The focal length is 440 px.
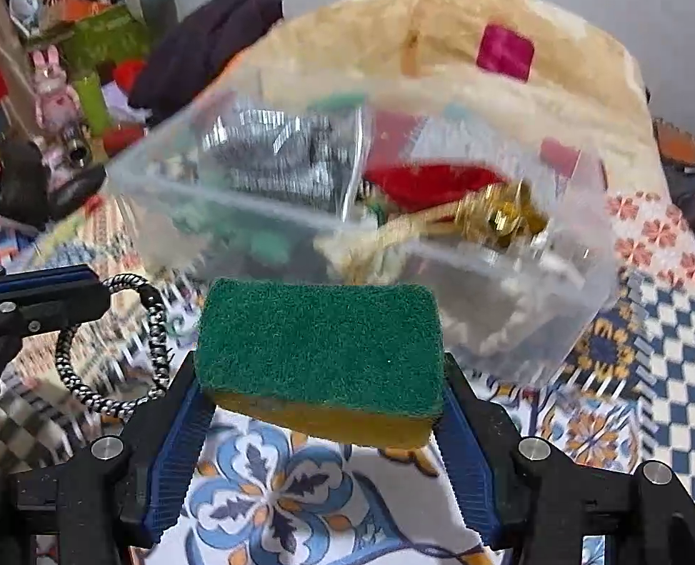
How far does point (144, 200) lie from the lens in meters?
0.217

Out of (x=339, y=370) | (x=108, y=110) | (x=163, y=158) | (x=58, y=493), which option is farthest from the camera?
(x=108, y=110)

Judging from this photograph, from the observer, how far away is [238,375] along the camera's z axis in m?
0.100

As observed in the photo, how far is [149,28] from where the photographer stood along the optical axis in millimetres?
1434

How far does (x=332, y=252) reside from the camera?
0.193 metres

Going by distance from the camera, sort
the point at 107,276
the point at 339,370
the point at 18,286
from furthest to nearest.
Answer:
the point at 107,276
the point at 18,286
the point at 339,370

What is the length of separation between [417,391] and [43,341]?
239 millimetres

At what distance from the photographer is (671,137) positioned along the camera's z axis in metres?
1.069

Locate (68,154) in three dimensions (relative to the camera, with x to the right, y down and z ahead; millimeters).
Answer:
(-636, -287, 834)

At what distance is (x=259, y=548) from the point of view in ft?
0.515

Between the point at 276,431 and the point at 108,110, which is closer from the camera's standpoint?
the point at 276,431

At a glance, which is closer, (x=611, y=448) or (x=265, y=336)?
(x=265, y=336)

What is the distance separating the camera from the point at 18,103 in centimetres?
133.0

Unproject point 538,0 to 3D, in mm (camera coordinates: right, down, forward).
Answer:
(344, -479, 599)

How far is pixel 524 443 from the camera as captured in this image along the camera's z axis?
0.077 metres

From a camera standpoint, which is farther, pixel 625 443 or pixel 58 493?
pixel 625 443

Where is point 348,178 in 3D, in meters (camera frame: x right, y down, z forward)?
(0.001, -0.052, 0.219)

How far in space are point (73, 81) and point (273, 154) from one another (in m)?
1.067

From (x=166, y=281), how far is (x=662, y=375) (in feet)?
1.017

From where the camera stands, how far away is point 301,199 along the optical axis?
0.211 meters

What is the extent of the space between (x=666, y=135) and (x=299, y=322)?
4.908 ft

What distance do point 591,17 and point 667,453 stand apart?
1463 millimetres

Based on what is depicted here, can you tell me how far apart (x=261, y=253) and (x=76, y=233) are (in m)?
0.188
